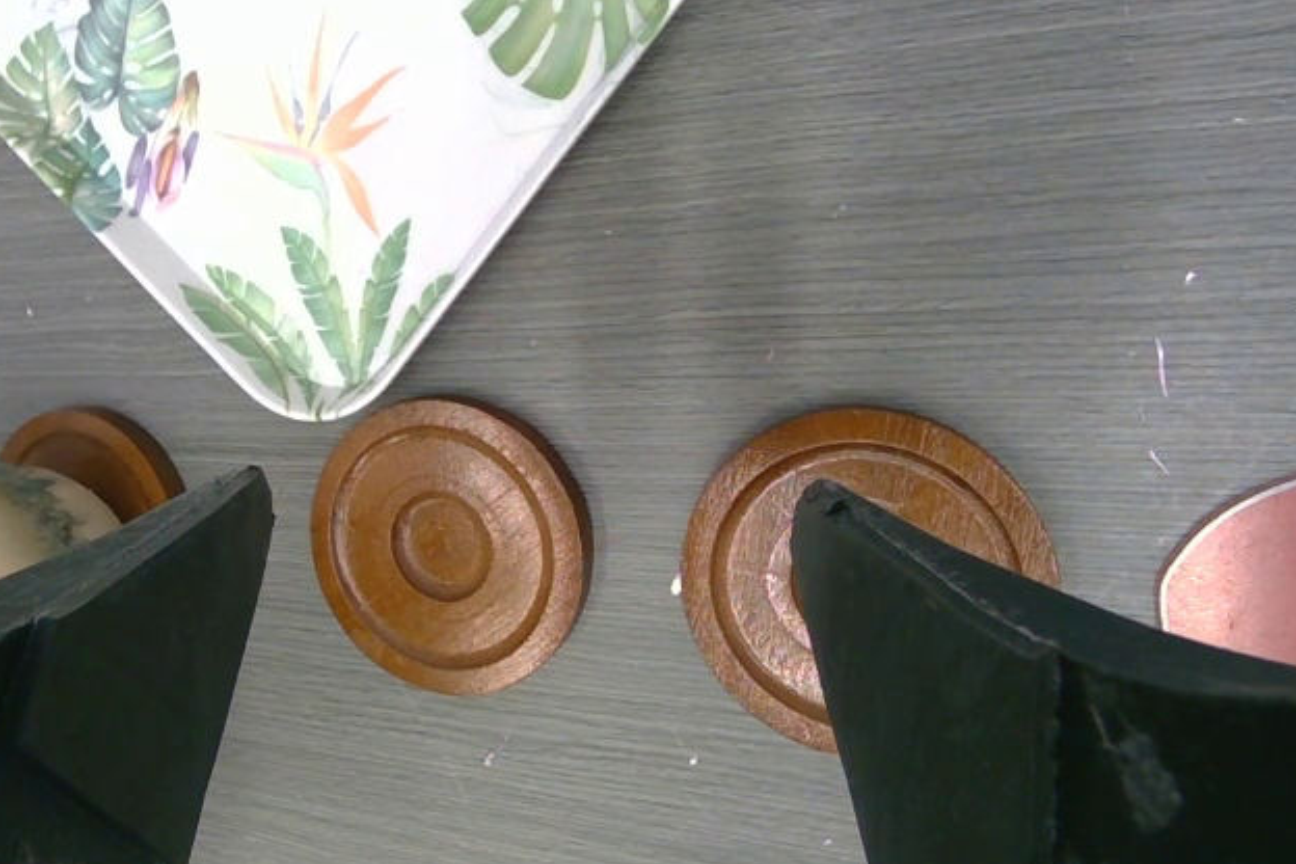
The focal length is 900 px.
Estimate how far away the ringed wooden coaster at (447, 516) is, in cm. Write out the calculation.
True size ~ 10.7 cm
Edge pixels: (450, 401), (450, 692)
Apparent size = 692 - 401 = 291 px
Depth = focal length * true size / apparent size = 900 * 10.7 / 291 = 33.1 cm
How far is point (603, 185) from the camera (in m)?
0.296
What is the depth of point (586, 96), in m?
0.290
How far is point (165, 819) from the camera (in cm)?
11.1
